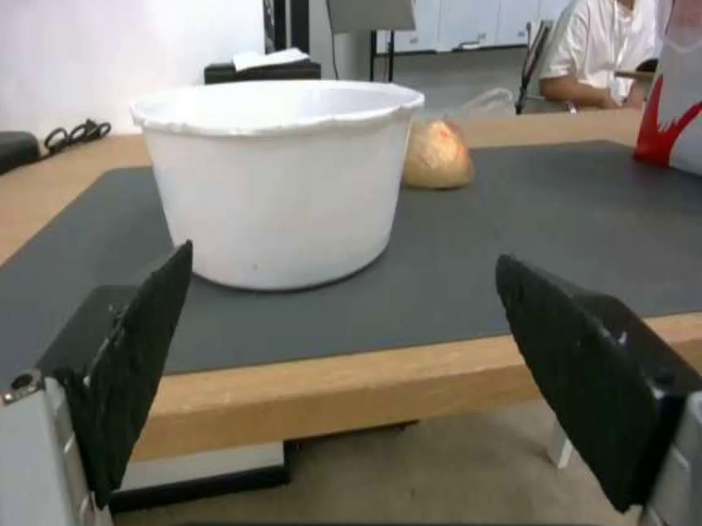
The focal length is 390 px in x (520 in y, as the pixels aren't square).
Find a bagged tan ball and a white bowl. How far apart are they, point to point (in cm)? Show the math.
Bagged tan ball: at (438, 162), depth: about 44.7 cm
White bowl: at (278, 173), depth: about 25.1 cm
Difference in the image plane: about 17.1 cm
Depth difference = 44.7 - 25.1 = 19.6 cm
Straight-line distance = sqrt(difference in the image plane^2 + depth difference^2) = sqrt(17.1^2 + 19.6^2) = 26.0 cm
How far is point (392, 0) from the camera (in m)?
1.74
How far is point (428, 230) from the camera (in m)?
0.38
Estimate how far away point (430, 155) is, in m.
0.45
